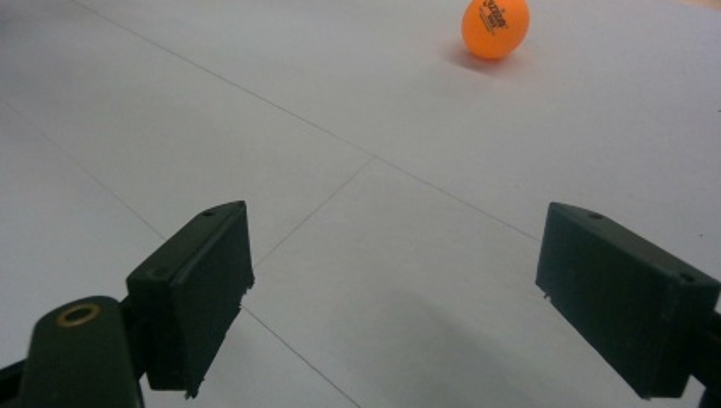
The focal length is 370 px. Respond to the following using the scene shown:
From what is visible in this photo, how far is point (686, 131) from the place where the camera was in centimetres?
19.8

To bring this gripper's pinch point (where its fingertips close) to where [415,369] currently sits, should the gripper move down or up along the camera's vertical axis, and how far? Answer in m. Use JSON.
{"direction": "down", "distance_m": 0.047}

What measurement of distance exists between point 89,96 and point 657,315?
0.884 feet

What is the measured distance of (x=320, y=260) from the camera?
14.4 centimetres

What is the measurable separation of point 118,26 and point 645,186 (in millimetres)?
349

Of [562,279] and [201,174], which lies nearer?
[562,279]

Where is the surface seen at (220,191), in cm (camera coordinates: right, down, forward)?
(-6.3, -0.6, 16.7)

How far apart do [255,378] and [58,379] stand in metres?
0.076

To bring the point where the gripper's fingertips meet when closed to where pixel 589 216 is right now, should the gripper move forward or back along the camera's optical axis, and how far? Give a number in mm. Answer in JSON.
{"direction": "back", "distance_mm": 27}

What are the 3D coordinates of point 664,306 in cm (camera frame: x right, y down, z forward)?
(5.2, 1.8, 6.2)

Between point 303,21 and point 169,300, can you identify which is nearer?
point 169,300

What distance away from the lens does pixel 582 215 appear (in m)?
0.087

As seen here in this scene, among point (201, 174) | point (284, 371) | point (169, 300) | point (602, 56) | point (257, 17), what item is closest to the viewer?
point (169, 300)

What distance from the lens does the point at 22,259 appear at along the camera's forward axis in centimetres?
14.3

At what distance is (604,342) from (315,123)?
161 millimetres

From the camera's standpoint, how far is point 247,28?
0.269 m

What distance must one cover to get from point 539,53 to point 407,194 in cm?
16.3

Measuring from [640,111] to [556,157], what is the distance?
7.2 cm

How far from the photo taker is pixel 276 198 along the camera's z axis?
0.165 meters

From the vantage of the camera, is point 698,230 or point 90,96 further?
point 90,96

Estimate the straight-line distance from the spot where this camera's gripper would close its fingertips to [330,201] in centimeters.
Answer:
5.6

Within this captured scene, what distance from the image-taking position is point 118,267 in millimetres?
141

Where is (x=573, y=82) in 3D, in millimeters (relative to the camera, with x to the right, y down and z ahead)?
(133, -75, 228)

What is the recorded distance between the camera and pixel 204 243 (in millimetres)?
74

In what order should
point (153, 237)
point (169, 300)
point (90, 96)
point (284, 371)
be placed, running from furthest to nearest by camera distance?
point (90, 96) → point (153, 237) → point (284, 371) → point (169, 300)

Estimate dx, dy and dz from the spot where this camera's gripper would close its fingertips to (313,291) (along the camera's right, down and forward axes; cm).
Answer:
(-2.6, 2.6, 2.4)

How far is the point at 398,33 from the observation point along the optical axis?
0.267 m
